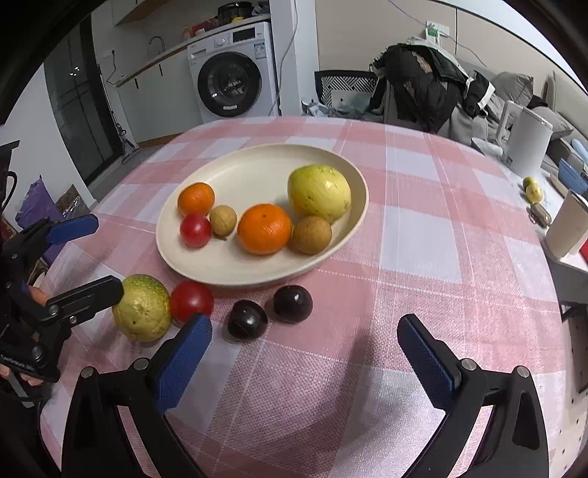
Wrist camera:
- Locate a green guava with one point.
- (142, 308)
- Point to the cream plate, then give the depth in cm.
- (250, 166), 28 cm
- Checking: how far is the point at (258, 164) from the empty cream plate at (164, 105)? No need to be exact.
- No empty cream plate in view, so I can't say.
